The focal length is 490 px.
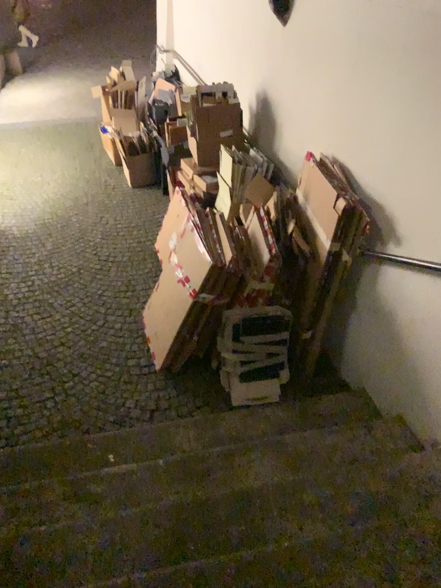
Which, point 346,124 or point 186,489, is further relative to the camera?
point 346,124

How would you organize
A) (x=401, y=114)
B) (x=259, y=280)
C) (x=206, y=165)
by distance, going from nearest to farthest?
1. (x=401, y=114)
2. (x=259, y=280)
3. (x=206, y=165)

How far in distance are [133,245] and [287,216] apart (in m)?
1.86

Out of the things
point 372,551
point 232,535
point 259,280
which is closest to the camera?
point 372,551

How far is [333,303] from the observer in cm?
284

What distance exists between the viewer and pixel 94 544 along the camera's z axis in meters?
1.84

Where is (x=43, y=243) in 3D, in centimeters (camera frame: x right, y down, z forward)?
(-158, -40, 439)

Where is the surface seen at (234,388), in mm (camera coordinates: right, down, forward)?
(88, 599, 2906)

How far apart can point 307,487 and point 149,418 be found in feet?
3.59

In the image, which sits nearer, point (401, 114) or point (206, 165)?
point (401, 114)

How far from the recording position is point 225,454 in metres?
2.34

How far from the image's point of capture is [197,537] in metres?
1.83

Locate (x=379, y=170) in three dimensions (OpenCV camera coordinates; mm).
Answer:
(764, -564, 2334)

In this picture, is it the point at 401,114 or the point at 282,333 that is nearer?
the point at 401,114

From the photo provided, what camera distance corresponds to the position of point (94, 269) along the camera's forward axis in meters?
4.07

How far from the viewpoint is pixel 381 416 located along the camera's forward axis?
261 cm

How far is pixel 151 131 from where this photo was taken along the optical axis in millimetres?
4957

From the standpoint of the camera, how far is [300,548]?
1668mm

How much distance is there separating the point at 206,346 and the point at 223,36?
9.37 feet

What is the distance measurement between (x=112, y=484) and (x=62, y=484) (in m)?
0.24

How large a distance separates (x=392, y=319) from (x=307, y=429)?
714 mm

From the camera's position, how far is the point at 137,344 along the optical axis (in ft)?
11.0

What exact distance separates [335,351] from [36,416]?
1.86 meters
